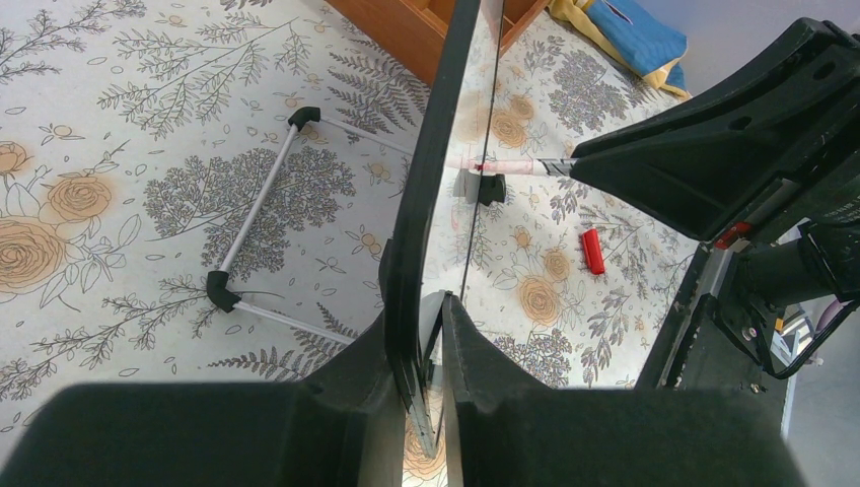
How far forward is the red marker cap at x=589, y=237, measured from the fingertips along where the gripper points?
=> approximately 0.18m
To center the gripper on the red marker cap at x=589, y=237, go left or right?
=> right
